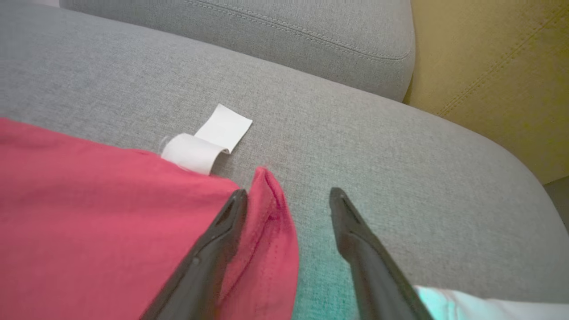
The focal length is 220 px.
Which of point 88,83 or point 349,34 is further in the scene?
point 349,34

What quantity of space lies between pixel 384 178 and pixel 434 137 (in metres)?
0.087

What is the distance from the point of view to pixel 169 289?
0.056m

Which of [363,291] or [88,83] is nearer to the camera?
[363,291]

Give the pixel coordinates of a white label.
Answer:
(208, 141)

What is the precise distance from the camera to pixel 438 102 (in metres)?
0.323

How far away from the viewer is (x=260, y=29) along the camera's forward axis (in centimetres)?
29.3

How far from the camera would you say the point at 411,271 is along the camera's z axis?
116 millimetres

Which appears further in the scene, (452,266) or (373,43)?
(373,43)

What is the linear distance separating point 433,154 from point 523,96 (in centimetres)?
19.1

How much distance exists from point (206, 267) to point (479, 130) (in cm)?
38.7

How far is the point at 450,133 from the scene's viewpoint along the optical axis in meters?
0.211

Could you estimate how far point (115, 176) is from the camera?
0.098 metres

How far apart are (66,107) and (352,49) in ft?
0.990

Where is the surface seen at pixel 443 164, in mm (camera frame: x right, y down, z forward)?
(128, 3, 175)

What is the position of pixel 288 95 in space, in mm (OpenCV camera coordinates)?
(3, -50, 177)

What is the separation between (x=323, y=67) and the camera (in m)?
0.307

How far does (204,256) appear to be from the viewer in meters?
0.066
